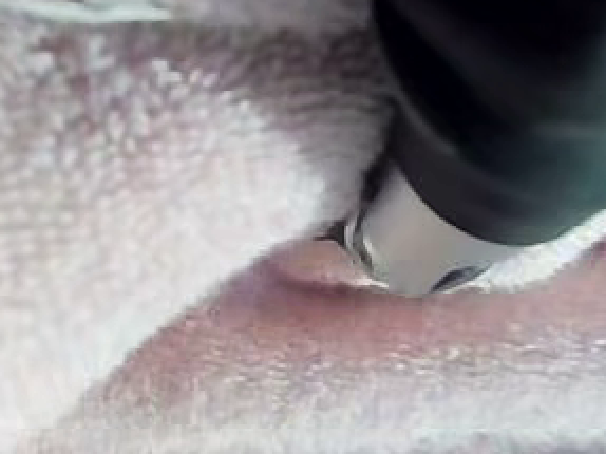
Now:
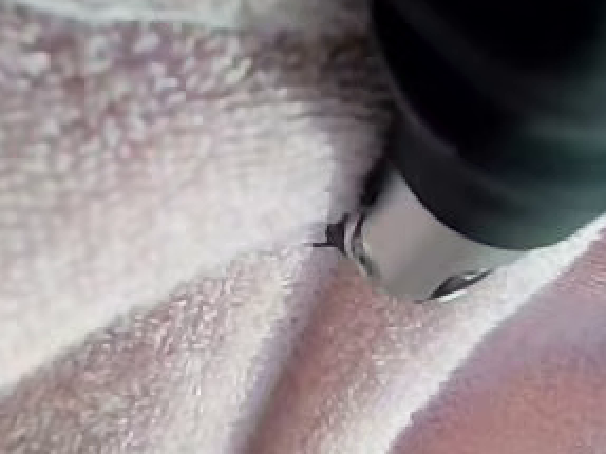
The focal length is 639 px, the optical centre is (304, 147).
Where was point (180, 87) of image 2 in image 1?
moved
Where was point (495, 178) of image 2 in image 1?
on the gripper
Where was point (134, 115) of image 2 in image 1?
moved
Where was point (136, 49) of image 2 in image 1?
moved
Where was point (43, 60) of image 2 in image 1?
moved
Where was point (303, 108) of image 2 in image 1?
moved
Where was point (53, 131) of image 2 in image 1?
moved
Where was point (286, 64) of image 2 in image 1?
moved
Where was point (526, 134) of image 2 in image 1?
on the gripper
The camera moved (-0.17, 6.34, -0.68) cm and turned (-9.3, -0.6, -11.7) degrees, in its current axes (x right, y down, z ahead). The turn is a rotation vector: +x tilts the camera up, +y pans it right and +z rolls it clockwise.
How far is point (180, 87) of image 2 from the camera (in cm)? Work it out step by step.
Same point in image 1: it moved, so can't triangulate
Estimated depth ≈ 8.1 cm
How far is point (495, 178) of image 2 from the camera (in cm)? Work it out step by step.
Same point in image 1: it moves with the camera, so can't triangulate
Estimated depth ≈ 7.7 cm
